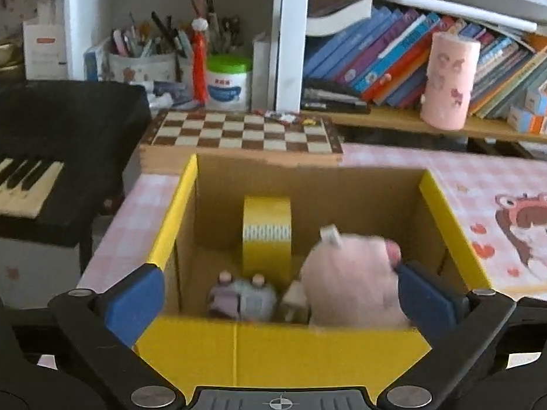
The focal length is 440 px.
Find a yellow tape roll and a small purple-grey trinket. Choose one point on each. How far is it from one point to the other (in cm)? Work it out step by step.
Yellow tape roll: pixel (267, 231), depth ≈ 36.8 cm
Small purple-grey trinket: pixel (243, 295), depth ≈ 35.5 cm
Difference across the image ≈ 5.7 cm
Depth difference = 36.8 − 35.5 = 1.3 cm
Total distance = √(difference across the image² + depth difference²) = √(5.7² + 1.3²) = 5.8 cm
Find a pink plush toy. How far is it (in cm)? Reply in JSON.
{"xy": [349, 289], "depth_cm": 30.3}
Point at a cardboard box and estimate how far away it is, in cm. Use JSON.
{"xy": [281, 351], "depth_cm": 23.5}
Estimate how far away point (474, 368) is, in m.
0.067
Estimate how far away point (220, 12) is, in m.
0.896
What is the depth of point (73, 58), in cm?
74.7
